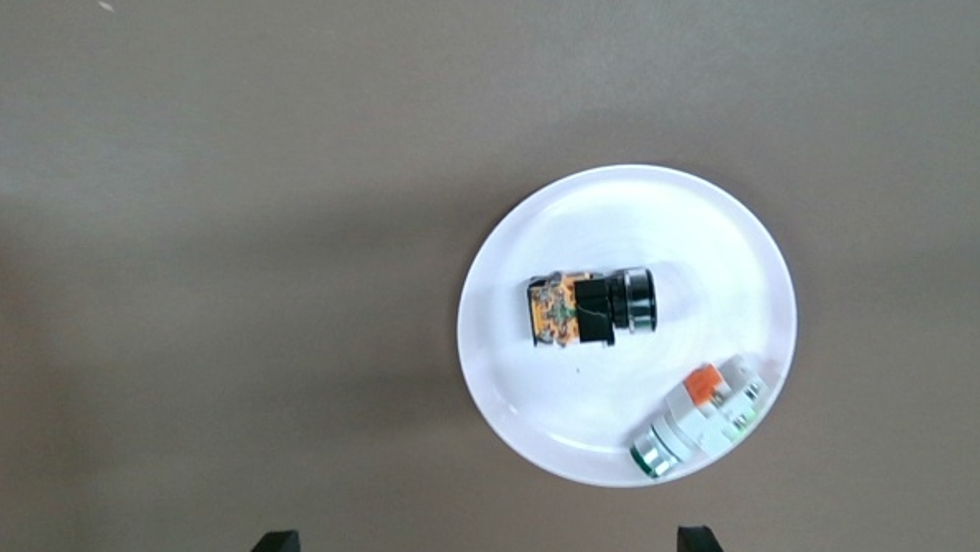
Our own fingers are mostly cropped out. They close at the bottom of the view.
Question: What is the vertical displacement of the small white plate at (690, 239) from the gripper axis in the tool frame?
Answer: Moving 7 cm up aligns it.

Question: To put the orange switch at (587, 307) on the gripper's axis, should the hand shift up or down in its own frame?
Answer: Go up.

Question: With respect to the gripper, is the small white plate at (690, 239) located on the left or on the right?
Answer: Right, that's it.

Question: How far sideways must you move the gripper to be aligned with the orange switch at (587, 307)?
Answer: Approximately 4 cm right.

